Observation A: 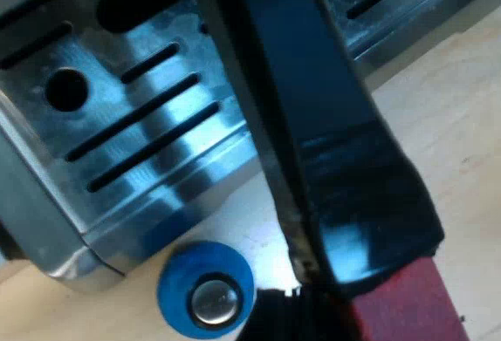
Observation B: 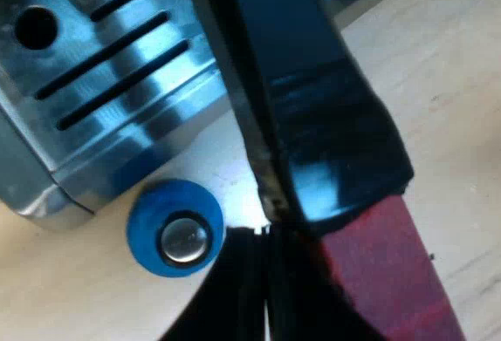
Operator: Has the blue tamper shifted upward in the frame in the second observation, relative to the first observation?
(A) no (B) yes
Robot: B
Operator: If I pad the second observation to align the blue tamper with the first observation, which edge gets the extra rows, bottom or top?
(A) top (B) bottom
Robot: A
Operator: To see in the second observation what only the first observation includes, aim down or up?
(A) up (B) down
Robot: A
